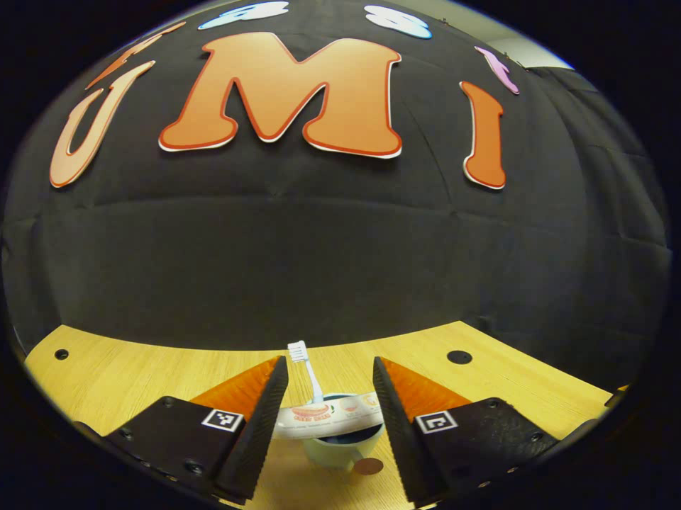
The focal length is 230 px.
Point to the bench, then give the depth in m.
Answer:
(163, 368), 0.260 m

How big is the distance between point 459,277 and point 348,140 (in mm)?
400

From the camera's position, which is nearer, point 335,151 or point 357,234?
point 335,151

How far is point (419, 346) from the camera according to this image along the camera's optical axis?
42.8 cm

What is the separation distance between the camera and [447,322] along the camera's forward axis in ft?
1.688

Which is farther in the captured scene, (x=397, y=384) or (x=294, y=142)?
(x=294, y=142)

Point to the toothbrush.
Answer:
(317, 392)

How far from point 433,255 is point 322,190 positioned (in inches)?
10.17

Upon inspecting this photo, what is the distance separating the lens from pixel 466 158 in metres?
0.377

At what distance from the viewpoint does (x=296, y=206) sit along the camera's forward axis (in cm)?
31.7

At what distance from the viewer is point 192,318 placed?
0.315 meters

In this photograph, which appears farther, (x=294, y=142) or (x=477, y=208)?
(x=477, y=208)

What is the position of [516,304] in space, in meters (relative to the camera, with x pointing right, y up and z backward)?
(0.619, -0.187, -0.599)

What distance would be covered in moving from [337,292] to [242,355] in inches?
8.95

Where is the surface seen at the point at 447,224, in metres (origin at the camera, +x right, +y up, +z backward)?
(0.213, 0.069, -0.412)

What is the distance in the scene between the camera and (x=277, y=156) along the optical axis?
285mm

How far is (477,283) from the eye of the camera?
50.5 centimetres

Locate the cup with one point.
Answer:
(343,443)

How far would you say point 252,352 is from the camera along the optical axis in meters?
0.374

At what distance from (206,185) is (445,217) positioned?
0.417 meters
